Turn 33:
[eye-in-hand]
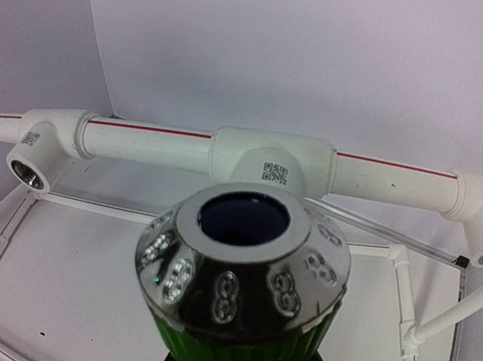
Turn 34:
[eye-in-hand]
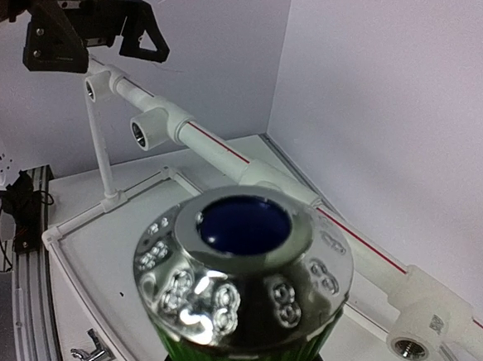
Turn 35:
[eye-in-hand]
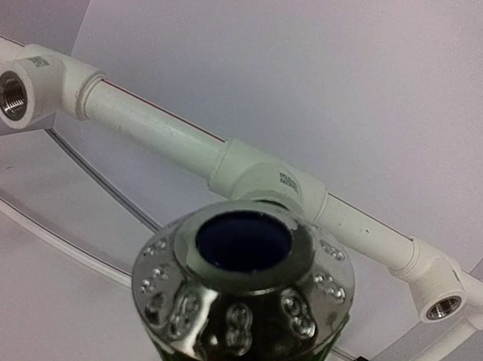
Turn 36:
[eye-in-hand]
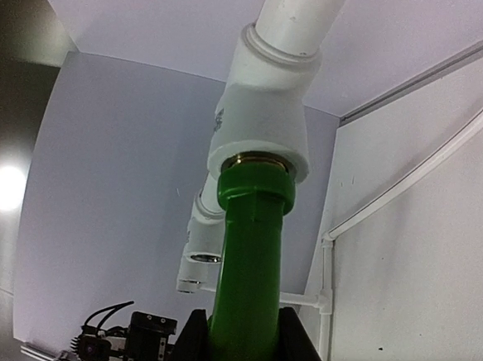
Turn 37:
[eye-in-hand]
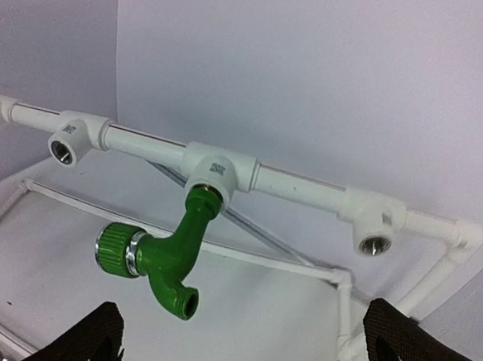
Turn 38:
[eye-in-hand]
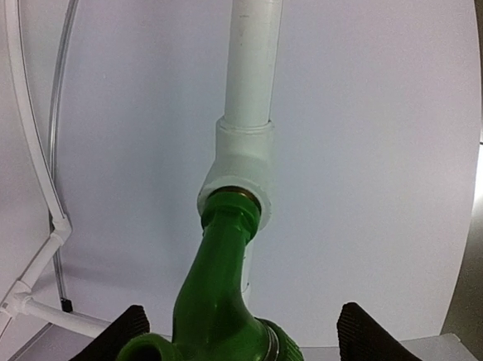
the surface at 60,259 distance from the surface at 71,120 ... 30.3 centimeters.
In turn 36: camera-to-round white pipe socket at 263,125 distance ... 9.4 centimeters.
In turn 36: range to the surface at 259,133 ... 9.3 centimeters.
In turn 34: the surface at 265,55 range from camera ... 81.9 centimeters.
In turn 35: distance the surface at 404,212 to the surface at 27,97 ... 55.7 centimeters.
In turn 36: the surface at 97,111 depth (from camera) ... 80.9 centimeters.
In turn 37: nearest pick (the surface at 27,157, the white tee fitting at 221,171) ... The white tee fitting at 221,171.
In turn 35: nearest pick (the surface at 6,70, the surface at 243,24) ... The surface at 6,70.
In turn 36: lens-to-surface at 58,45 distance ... 96.2 centimeters.
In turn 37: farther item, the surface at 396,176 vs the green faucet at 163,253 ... The surface at 396,176.
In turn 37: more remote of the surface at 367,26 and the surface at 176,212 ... The surface at 176,212.
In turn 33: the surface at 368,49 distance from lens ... 40.0 centimeters.
